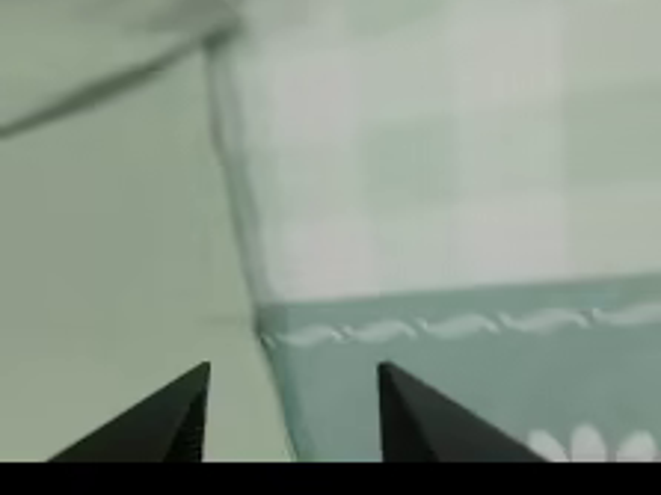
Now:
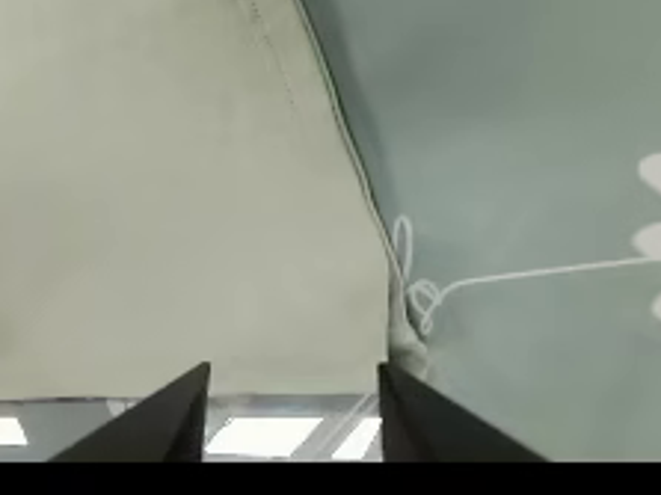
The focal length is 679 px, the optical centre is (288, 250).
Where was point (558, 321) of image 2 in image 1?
out of view
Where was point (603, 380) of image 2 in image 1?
out of view
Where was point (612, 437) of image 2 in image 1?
out of view
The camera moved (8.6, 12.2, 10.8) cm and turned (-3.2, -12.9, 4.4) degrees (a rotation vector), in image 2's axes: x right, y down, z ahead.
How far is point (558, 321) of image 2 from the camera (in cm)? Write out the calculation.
Same point in image 1: out of view, so can't triangulate
Depth by eye ≈ 23.3 cm
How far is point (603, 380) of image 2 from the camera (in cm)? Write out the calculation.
Same point in image 1: out of view, so can't triangulate
Depth by eye ≈ 23.2 cm
